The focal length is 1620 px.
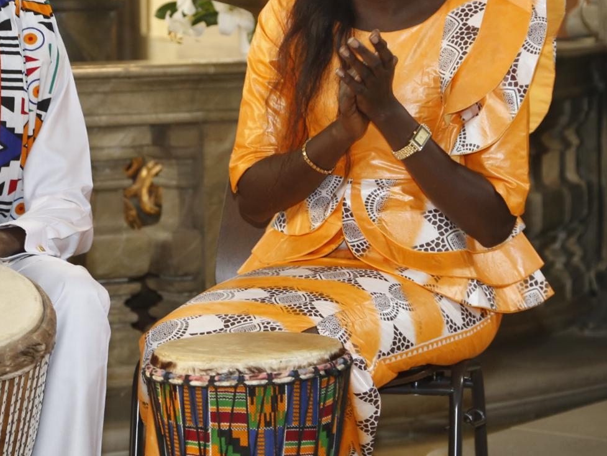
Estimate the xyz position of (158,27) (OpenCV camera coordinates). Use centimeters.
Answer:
(-88, -121, 976)

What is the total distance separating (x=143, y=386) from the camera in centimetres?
284

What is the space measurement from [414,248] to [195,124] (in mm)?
1623

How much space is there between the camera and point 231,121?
4.62 m

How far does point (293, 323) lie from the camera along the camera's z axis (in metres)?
2.91

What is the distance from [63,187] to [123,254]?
142cm

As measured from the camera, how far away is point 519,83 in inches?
123

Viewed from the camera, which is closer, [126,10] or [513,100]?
[513,100]

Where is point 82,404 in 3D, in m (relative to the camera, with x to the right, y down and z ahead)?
(-0.39, 0.31, 2.88)

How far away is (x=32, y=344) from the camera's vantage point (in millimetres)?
2624

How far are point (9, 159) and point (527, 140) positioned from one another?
101 centimetres

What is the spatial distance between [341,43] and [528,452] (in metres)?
1.53

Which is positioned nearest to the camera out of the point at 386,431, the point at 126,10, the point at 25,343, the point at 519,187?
the point at 25,343

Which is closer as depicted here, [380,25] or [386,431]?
[380,25]

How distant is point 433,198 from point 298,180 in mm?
265

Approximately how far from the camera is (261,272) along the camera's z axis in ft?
10.6

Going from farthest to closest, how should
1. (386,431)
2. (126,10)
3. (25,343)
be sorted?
(126,10) > (386,431) > (25,343)

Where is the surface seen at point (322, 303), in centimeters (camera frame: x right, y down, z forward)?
(3, 14, 297)

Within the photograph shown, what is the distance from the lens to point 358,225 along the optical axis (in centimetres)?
317

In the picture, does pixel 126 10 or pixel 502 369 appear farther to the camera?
pixel 126 10

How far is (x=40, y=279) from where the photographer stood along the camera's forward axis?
2.94 meters

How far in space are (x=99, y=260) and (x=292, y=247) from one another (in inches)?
55.6

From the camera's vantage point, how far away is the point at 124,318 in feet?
15.1
